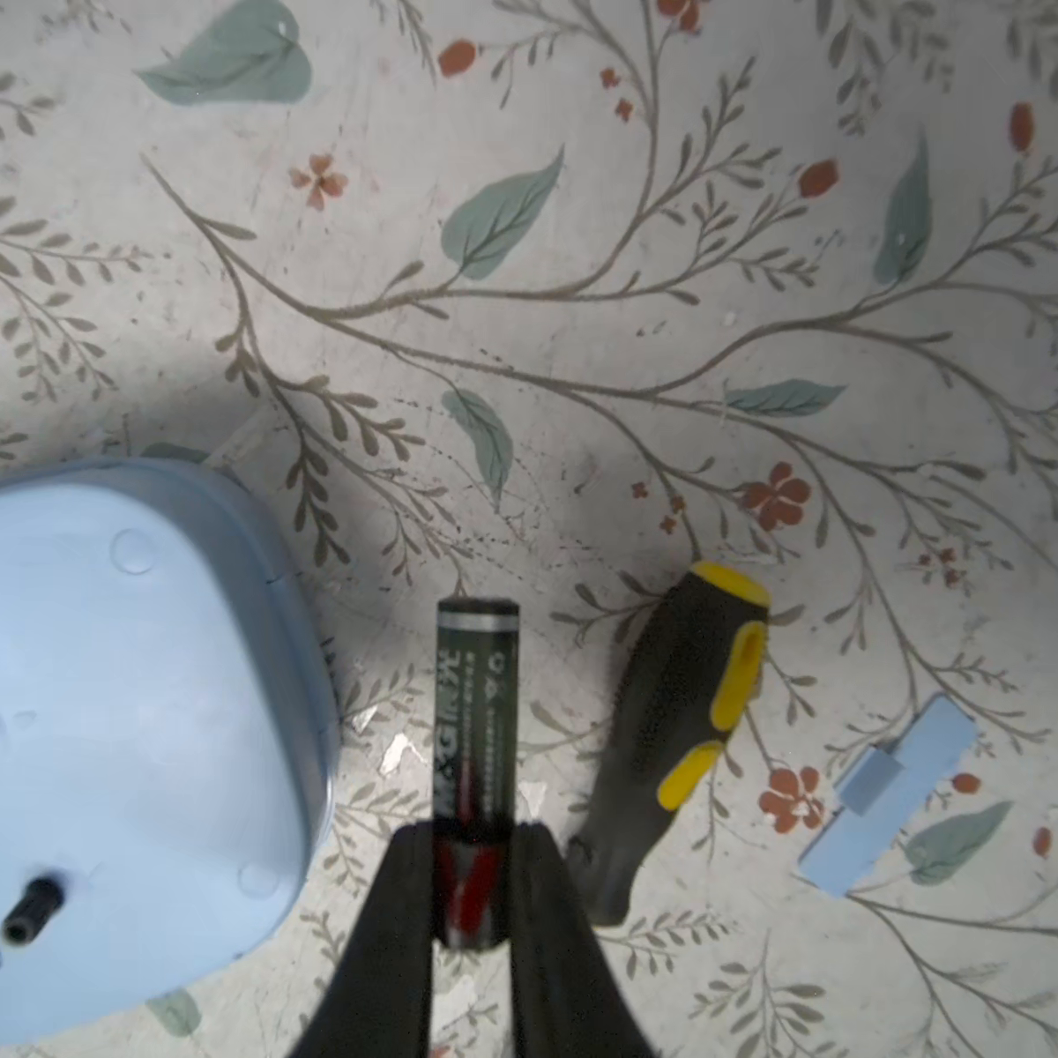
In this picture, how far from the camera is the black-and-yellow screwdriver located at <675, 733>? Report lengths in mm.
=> 126
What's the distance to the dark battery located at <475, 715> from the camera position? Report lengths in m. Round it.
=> 0.09
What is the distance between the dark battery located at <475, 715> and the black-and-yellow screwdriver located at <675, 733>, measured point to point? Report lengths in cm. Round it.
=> 6
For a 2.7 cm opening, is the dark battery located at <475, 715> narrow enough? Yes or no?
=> Yes
